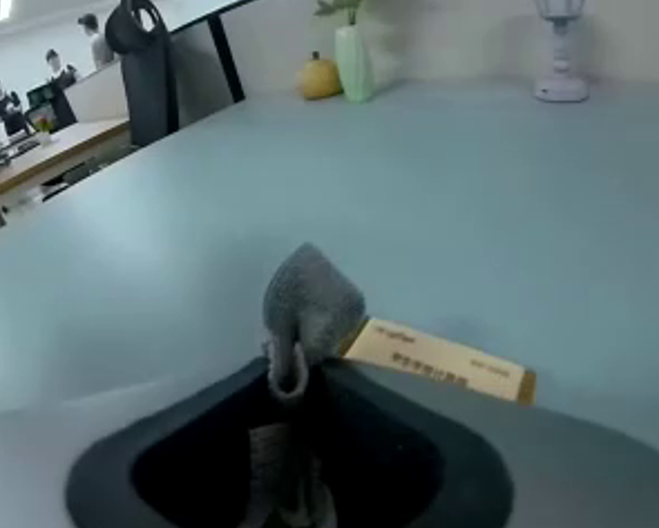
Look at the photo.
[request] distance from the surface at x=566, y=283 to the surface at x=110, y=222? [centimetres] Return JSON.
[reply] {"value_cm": 42.7}
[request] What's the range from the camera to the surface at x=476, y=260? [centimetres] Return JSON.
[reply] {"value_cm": 19.7}
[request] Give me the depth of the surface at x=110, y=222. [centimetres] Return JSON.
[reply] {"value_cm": 34.9}
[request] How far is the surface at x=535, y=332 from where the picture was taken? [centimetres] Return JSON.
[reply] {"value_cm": 15.3}
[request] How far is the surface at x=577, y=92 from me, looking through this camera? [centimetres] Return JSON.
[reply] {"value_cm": 34.0}
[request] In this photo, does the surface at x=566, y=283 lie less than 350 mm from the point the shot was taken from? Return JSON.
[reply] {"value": true}
